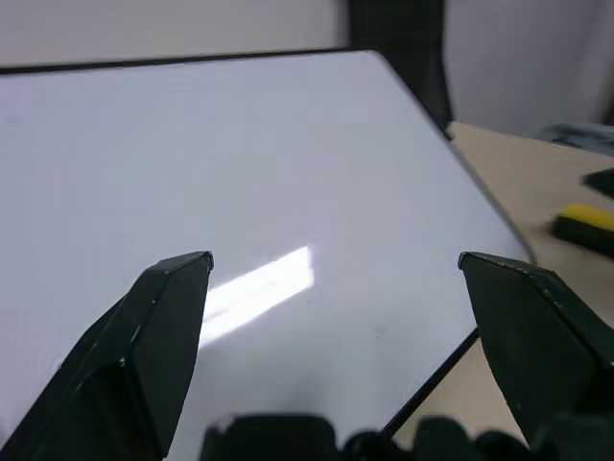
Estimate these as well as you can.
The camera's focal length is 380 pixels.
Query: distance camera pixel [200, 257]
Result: The camera is 9.7 cm from pixel [200, 257].
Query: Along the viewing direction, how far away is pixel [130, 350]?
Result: About 6.0 cm.
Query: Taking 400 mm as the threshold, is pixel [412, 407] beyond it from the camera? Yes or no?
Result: No
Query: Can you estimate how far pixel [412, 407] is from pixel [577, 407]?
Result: Estimated: 9.7 cm.
